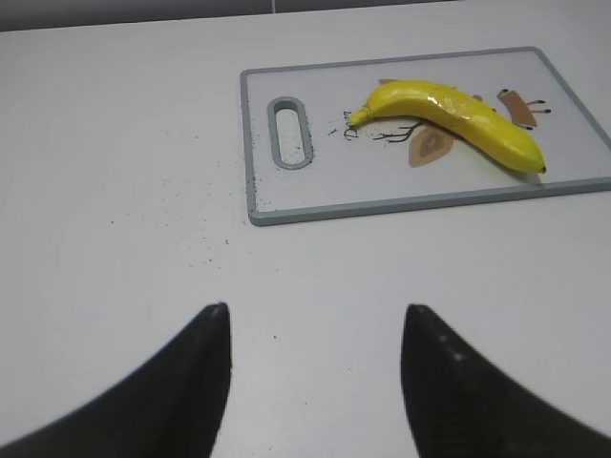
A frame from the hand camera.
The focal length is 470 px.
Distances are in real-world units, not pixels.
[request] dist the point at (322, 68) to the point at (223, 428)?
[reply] 407mm
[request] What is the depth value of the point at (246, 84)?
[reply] 545mm
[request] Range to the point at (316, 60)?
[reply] 574mm
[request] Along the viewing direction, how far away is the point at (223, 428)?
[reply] 316mm
